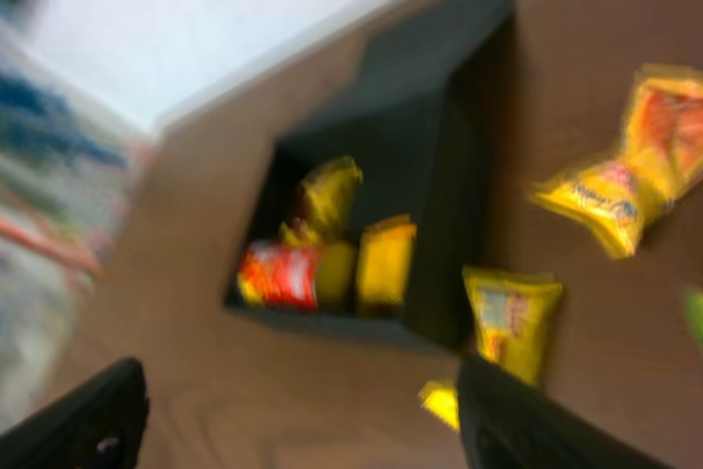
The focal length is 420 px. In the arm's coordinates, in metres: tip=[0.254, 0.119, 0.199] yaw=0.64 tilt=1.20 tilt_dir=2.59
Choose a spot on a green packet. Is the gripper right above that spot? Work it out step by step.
Green packet: pixel (699, 304)
Spot straight below the gripper: below the image
Gap right in the image ≈ 0.078 m
Gap up in the image ≈ 0.056 m
Image right, in the arm's axes = (cos(yaw), sin(yaw)) = (cos(0.64), sin(0.64)) = (0.802, 0.597)
Image up, in the arm's axes = (-sin(yaw), cos(yaw)) = (-0.597, 0.802)
Move = gap right × image right + gap up × image up = 0.078 × (0.802, 0.597) + 0.056 × (-0.597, 0.802) = (0.029, 0.091) m
Goal = tip + move = (0.254, 0.119) + (0.029, 0.091) = (0.283, 0.210) m
Distance to move = √(0.029² + 0.091²) = 0.096 m
Lined up (within 0.02 m)? 0.096 ≥ 0.02, so no
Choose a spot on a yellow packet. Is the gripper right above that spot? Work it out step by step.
Yellow packet: pixel (514, 298)
Spot straight below the gripper: below the image
Gap right in the image ≈ 0.005 m
Gap up in the image ≈ 0.085 m
Image right, in the arm's axes = (cos(yaw), sin(yaw)) = (cos(0.64), sin(0.64)) = (0.802, 0.597)
Image up, in the arm's axes = (-sin(yaw), cos(yaw)) = (-0.597, 0.802)
Move = gap right × image right + gap up × image up = 0.005 × (0.802, 0.597) + 0.085 × (-0.597, 0.802) = (-0.047, 0.071) m
Goal = tip + move = (0.254, 0.119) + (-0.047, 0.071) = (0.207, 0.190) m
Distance to move = √((-0.047)² + 0.071²) = 0.085 m
Lined up (within 0.02 m)? 0.085 ≥ 0.02, so no
